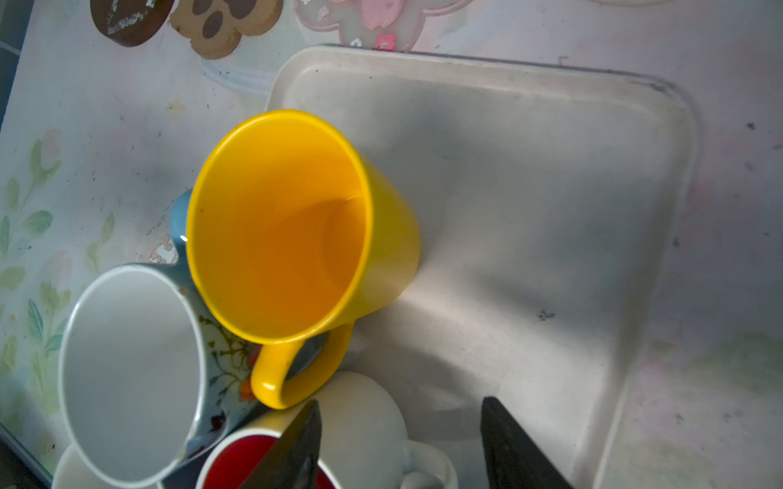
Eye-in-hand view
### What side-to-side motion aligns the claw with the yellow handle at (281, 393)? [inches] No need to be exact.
Left 2 in

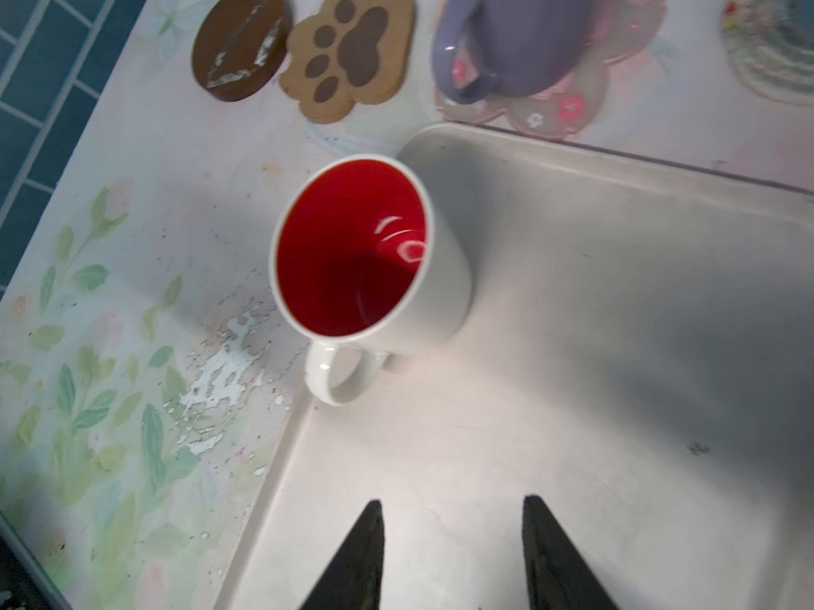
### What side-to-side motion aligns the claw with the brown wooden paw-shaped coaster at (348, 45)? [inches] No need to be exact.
Left 3 in

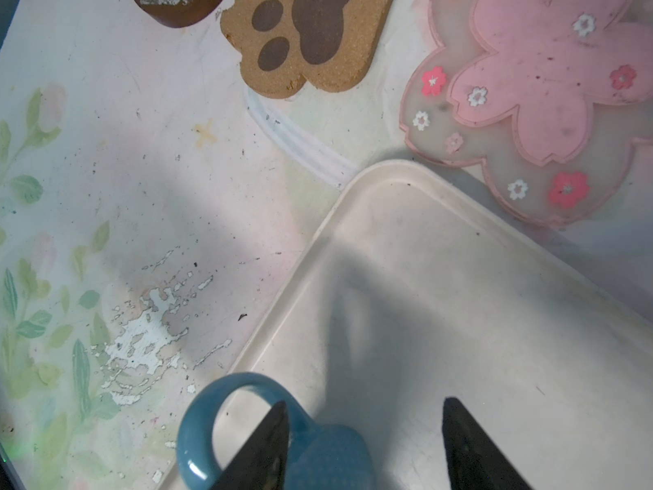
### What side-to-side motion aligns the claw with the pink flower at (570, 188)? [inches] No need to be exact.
Right 4 in

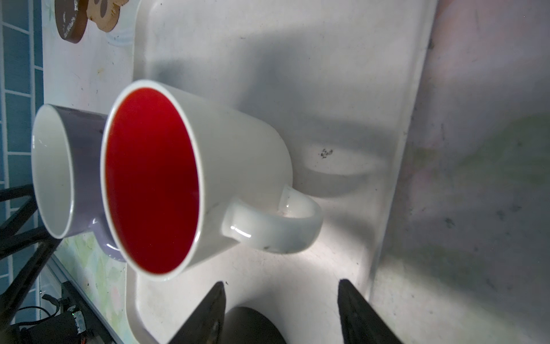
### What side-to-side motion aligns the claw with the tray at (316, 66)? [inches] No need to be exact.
Right 1 in

